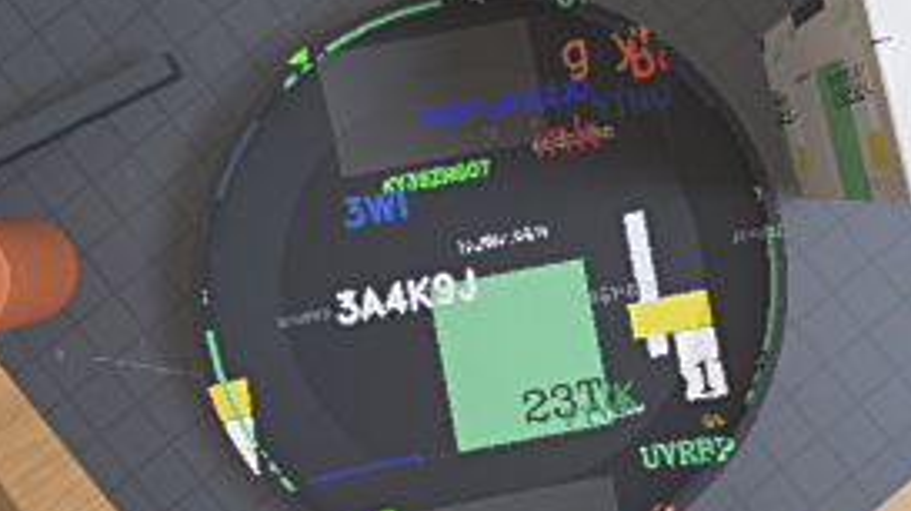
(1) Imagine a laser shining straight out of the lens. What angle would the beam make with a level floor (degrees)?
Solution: 85 degrees
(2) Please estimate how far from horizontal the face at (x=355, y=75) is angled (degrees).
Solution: 28 degrees
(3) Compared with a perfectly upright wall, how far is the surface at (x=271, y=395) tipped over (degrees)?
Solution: 62 degrees
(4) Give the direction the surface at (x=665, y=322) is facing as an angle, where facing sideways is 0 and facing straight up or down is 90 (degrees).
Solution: 90 degrees
